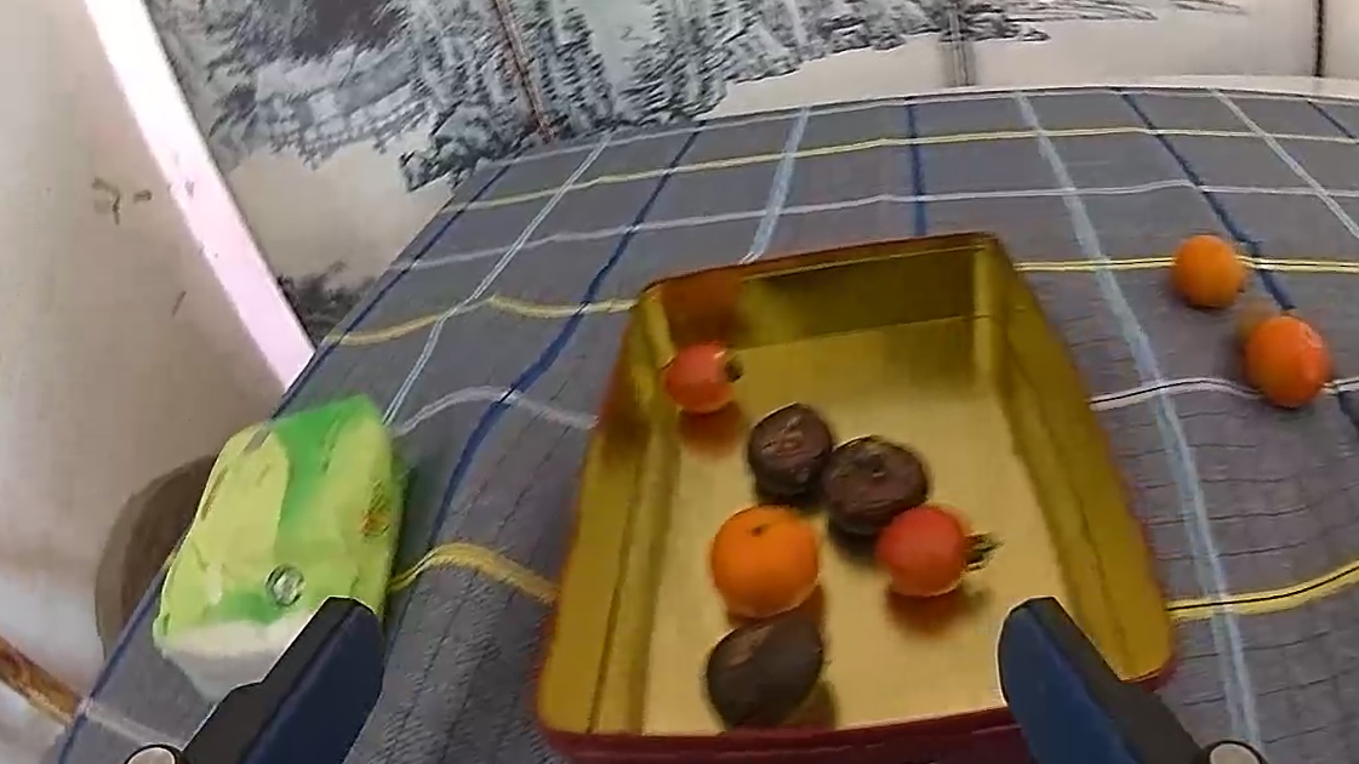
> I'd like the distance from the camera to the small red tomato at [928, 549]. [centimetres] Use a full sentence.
Relative to the camera, the small red tomato at [928, 549] sits at a depth of 23.0 cm.
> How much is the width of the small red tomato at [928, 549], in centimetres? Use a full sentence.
The true width of the small red tomato at [928, 549] is 3.3 cm.
